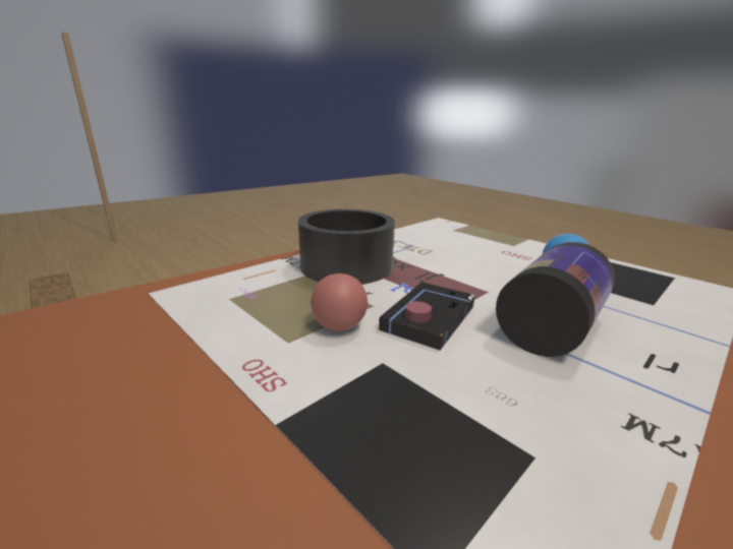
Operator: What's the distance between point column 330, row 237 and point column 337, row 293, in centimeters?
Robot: ~8.9 centimetres
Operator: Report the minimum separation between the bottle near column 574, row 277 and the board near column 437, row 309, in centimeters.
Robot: ~2.6 centimetres
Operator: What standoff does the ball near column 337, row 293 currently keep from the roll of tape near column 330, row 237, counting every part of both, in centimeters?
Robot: ~5.2 centimetres
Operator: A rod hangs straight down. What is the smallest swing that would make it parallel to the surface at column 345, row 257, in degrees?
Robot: ~0°
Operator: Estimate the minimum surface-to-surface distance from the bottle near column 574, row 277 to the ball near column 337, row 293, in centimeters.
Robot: ~8.6 centimetres
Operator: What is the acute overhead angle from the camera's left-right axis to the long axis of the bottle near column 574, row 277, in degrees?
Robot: ~50°
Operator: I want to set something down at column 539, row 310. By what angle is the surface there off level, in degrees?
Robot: ~90°
